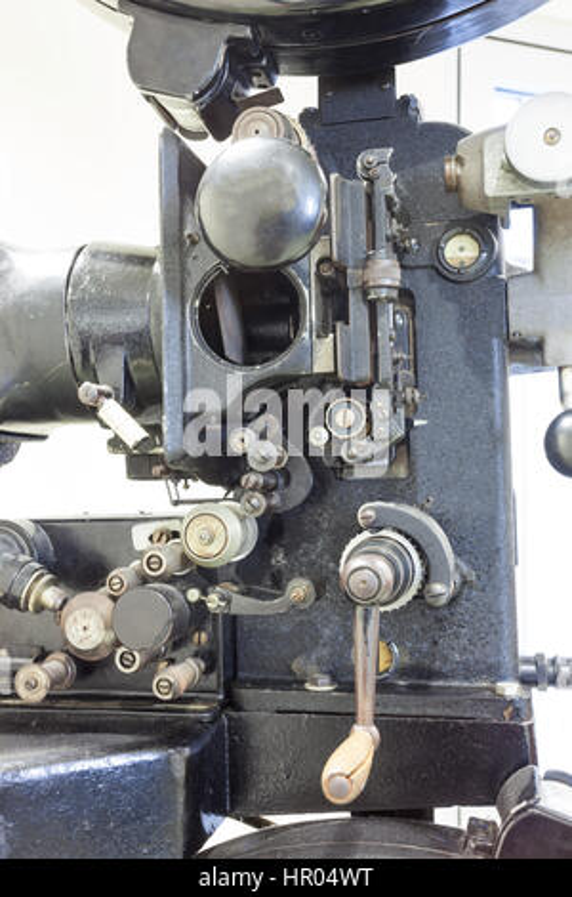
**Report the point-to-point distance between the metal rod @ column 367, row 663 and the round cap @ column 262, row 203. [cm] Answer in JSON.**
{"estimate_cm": 32.5}

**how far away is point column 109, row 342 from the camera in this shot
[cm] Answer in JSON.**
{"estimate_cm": 97.5}

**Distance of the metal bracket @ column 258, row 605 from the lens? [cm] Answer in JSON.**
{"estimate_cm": 92.8}

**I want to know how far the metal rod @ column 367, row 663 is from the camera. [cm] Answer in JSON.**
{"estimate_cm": 86.6}

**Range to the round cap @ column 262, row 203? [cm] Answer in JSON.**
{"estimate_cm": 82.6}

